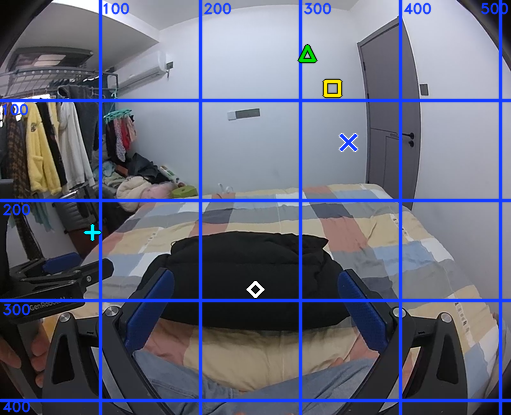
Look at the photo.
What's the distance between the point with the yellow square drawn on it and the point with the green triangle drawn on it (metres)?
~0.48 m
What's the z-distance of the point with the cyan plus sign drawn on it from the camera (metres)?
~1.54 m
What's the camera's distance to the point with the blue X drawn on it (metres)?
~1.91 m
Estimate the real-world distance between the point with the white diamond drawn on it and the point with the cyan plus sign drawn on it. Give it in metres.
~2.04 m
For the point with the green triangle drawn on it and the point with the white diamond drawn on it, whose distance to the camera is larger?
The point with the green triangle drawn on it
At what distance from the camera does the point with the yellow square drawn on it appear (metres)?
~1.67 m
